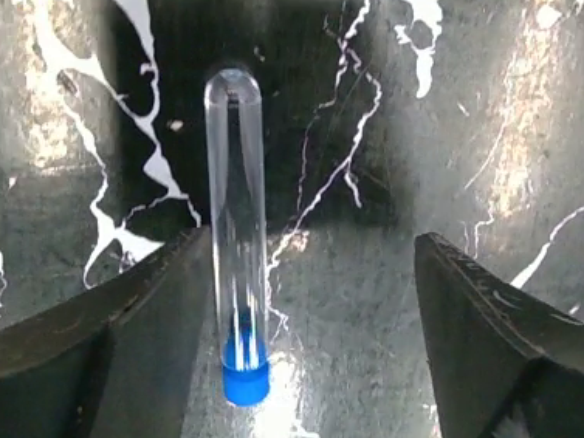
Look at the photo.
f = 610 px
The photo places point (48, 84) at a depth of 13.1 centimeters.
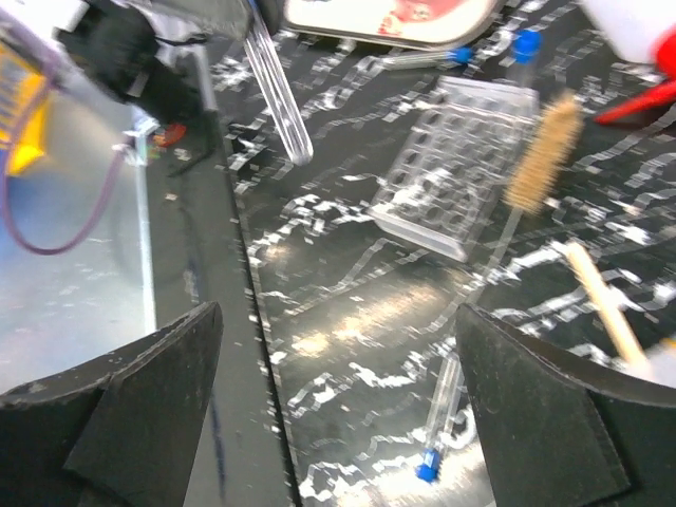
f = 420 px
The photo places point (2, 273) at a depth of 60.5 centimeters.
